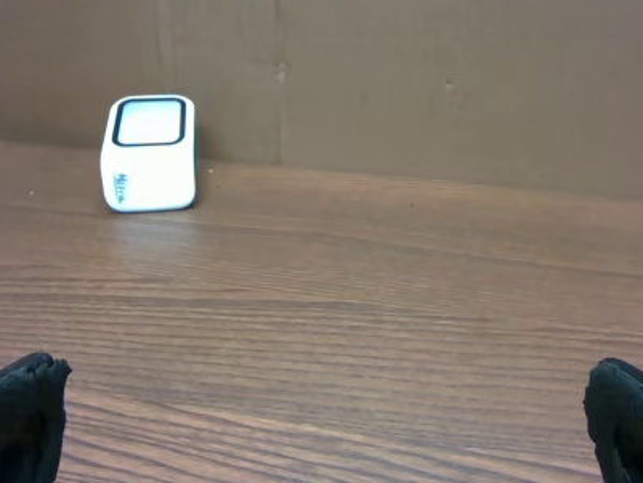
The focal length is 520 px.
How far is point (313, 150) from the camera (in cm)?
64.1
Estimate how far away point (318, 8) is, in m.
0.569
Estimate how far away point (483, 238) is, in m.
0.507
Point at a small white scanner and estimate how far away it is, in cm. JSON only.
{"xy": [148, 180], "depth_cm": 51.4}
